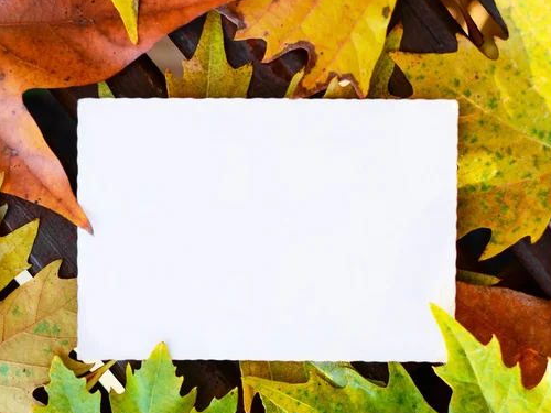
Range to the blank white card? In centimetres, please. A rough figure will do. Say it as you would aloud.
thirty-seven centimetres
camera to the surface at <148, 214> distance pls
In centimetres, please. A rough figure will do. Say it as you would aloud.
thirty-seven centimetres
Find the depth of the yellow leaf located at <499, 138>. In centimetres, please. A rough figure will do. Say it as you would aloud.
thirty-six centimetres
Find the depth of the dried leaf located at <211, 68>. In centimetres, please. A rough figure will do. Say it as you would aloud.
thirty-seven centimetres
